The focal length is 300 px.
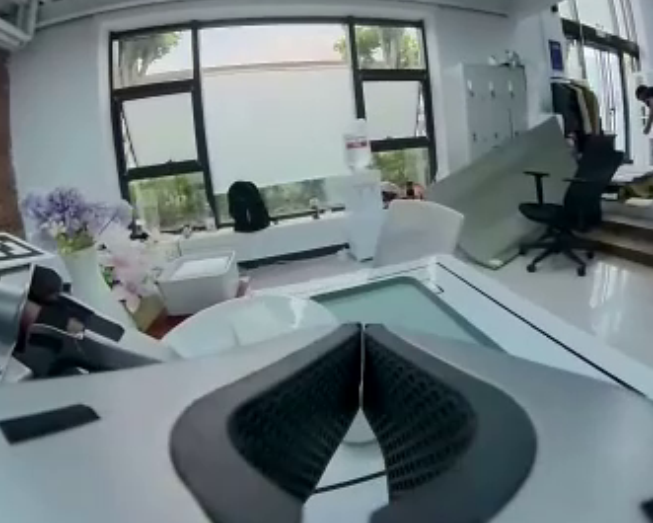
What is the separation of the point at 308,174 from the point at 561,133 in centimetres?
297.0

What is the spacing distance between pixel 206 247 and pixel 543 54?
497.7cm

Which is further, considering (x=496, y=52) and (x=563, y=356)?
(x=496, y=52)

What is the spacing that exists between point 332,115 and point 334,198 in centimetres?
93.8

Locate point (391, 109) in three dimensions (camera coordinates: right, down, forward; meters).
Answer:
(0.746, -1.760, 3.102)

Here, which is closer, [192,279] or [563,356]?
[563,356]

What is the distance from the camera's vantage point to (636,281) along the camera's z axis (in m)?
1.610

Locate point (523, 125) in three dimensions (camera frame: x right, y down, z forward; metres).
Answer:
(2.210, -1.434, 2.636)

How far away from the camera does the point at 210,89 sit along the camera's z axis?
8.832 feet

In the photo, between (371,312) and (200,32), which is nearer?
(371,312)

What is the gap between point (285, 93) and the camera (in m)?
2.834

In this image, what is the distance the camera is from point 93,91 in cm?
225.6

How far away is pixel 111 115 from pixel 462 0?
4180 millimetres

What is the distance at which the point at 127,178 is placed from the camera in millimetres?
2866

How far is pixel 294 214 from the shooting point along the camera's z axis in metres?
3.276

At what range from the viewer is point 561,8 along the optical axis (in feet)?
9.061

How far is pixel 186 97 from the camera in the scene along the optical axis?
8.829 feet
